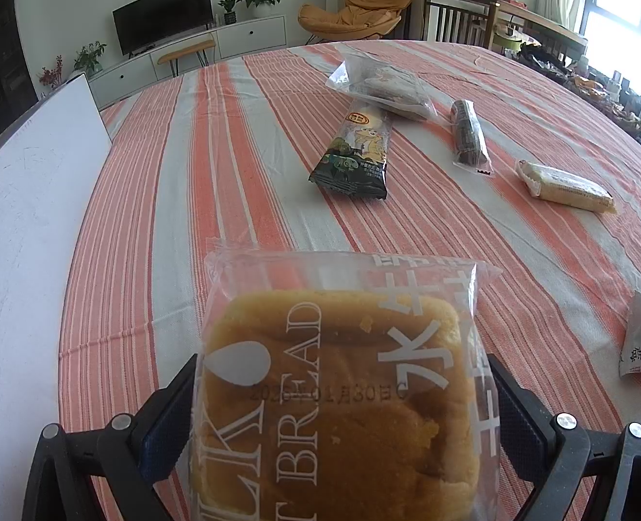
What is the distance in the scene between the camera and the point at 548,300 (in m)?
0.12

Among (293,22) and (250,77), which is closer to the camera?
(250,77)

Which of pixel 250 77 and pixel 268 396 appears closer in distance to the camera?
pixel 268 396

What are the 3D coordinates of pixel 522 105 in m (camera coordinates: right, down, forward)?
(0.249, -0.200, 0.275)

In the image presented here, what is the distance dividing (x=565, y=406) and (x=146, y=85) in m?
2.90

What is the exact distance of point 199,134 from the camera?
241 mm

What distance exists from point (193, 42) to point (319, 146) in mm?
2602

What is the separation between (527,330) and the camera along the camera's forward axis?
110 millimetres

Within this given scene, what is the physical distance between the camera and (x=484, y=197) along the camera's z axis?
0.544 feet

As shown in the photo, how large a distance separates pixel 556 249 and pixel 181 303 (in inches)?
8.25

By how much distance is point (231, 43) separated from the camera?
1962mm

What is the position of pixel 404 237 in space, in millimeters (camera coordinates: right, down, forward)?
(43, -12, 149)

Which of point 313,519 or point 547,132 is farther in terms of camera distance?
point 547,132

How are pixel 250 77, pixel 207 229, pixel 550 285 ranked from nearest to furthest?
pixel 550 285 → pixel 207 229 → pixel 250 77

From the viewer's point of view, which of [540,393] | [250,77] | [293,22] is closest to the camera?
[540,393]

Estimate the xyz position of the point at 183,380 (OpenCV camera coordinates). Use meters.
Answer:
(-0.045, 0.038, 0.084)

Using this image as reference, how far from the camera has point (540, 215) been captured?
0.15m

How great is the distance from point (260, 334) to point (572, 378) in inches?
5.33

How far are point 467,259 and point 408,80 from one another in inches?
7.62

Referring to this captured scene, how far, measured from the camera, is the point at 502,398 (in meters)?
0.07

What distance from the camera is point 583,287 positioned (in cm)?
12.0

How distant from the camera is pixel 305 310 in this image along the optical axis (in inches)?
2.94

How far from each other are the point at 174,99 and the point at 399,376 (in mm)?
414
